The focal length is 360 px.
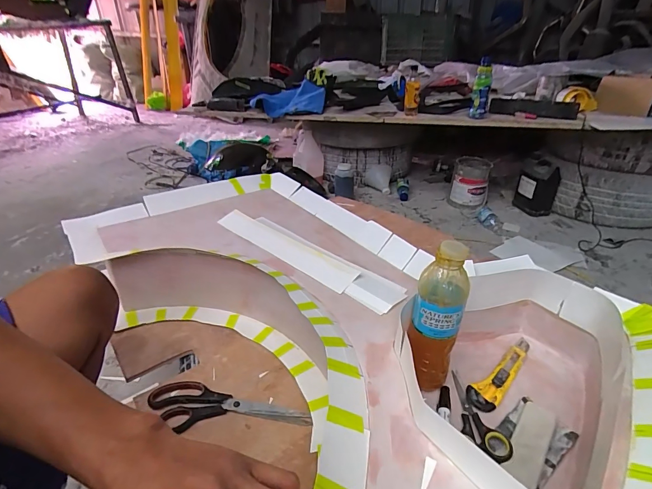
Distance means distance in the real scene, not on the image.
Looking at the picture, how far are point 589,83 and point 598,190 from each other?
460mm

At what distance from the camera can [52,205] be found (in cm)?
185.1

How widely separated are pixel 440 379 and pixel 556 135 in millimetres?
1981

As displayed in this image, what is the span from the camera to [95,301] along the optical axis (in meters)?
0.512

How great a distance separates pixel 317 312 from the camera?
19.81 inches

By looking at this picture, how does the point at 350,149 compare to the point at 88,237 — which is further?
the point at 350,149

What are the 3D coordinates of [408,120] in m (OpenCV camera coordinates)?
(0.346, -0.520, 1.524)

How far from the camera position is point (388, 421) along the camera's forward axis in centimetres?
37.7

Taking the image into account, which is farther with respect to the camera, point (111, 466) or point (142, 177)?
point (142, 177)

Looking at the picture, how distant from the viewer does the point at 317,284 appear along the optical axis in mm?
589

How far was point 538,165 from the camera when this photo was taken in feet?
5.377

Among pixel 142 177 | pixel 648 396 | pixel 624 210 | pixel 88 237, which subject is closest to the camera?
pixel 648 396

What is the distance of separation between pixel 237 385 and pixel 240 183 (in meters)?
0.516

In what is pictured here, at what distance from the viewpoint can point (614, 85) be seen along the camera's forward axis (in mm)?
1477

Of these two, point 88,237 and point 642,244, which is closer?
point 88,237

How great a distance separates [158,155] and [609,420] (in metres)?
2.667

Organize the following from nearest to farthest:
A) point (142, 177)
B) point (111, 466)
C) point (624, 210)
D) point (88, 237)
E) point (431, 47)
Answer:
point (111, 466)
point (88, 237)
point (624, 210)
point (142, 177)
point (431, 47)

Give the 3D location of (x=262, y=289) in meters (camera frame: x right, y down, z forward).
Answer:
(-0.119, 0.084, 0.679)

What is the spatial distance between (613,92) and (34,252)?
239.1 cm

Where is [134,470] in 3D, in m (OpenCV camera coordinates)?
(-0.125, 0.148, 0.238)

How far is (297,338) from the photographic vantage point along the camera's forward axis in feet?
2.161

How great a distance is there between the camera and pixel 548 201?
5.503 ft

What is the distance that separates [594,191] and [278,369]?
65.45 inches
